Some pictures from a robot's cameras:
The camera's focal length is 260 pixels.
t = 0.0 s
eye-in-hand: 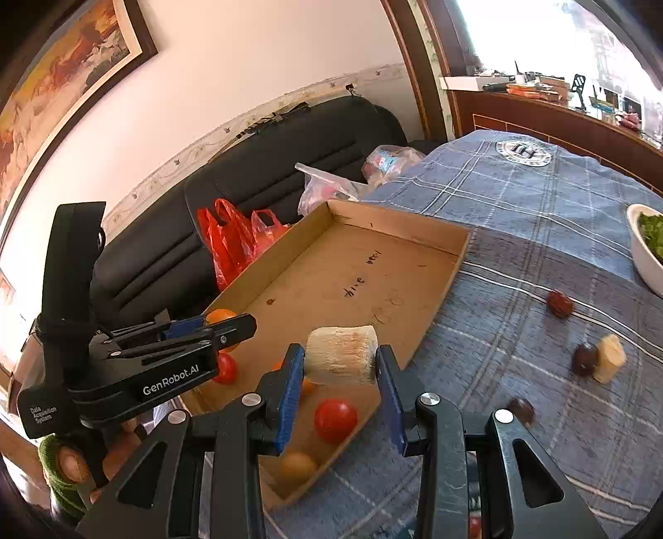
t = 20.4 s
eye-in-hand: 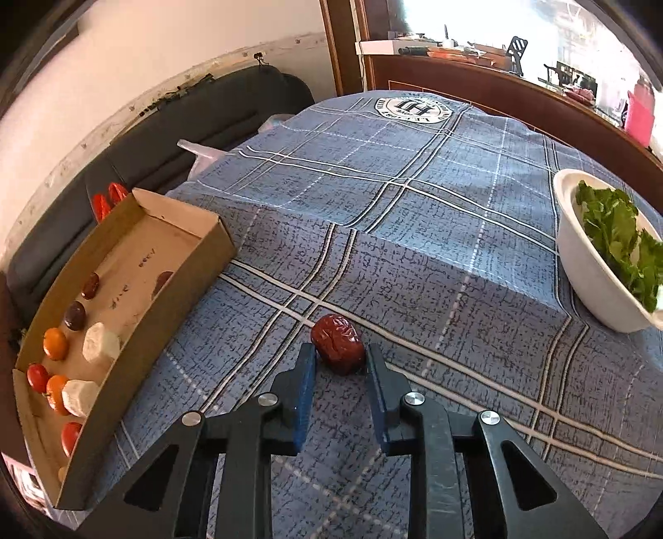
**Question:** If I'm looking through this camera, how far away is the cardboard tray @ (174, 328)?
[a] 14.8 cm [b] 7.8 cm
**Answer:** [a] 14.8 cm

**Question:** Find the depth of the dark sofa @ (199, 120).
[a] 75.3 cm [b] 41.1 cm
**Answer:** [a] 75.3 cm

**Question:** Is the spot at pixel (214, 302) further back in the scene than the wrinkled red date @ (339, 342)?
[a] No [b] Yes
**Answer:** [b] Yes

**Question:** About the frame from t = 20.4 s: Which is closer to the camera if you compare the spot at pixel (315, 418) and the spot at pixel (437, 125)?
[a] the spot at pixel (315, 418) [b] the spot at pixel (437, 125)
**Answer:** [a] the spot at pixel (315, 418)

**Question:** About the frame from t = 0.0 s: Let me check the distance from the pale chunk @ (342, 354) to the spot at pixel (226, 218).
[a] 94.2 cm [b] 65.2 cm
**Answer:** [a] 94.2 cm

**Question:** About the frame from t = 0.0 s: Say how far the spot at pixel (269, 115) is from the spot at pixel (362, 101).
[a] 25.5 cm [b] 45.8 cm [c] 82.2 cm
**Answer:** [b] 45.8 cm

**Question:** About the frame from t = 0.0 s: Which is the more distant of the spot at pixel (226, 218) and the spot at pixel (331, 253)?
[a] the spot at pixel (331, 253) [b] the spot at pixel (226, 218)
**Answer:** [b] the spot at pixel (226, 218)

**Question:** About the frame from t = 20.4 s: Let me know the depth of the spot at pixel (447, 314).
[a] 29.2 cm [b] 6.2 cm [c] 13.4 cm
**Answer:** [c] 13.4 cm

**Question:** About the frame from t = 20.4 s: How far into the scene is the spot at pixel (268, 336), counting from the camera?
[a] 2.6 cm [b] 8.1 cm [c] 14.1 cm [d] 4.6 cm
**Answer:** [c] 14.1 cm

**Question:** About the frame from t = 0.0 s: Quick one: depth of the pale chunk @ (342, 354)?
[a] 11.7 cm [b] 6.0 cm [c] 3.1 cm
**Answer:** [a] 11.7 cm

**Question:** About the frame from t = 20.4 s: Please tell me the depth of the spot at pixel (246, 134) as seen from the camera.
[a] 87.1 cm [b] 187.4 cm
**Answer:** [a] 87.1 cm

